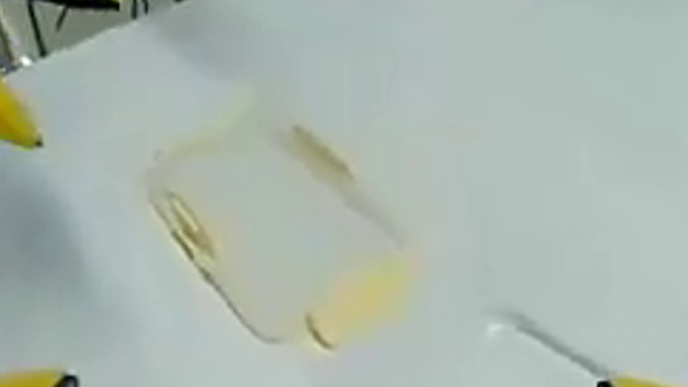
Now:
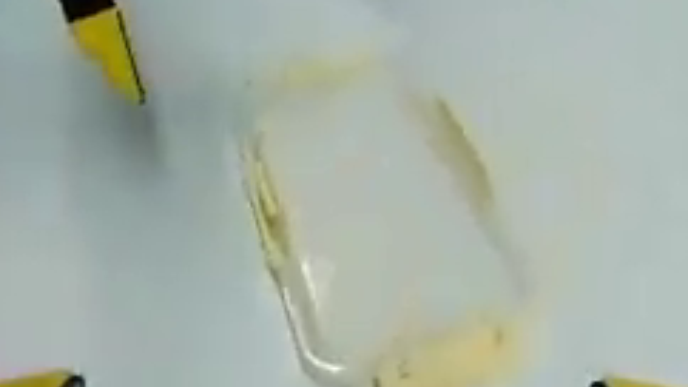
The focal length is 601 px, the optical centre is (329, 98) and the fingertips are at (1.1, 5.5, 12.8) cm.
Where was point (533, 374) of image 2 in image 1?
[430, 298]
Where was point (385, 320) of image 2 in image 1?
[304, 286]
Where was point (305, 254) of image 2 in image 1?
[228, 256]
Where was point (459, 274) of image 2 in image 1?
[349, 242]
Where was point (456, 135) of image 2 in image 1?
[314, 146]
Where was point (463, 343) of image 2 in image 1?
[367, 288]
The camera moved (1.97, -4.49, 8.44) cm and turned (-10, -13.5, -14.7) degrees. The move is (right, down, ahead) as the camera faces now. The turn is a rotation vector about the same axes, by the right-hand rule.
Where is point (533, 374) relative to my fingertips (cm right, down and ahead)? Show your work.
Same point in image 1: (430, 298)
Lens distortion: too large to triangulate
Estimated depth ≈ 21.8 cm
Right of the camera ≈ 8.3 cm
Down from the camera ≈ 11.3 cm
From the fingertips = (right, down, depth) - fingertips = (8.3, 11.3, 21.8) - (1.1, 5.5, 12.8) = (7.2, 5.8, 9.0) cm
If I closed now, would that point be between the fingertips? no
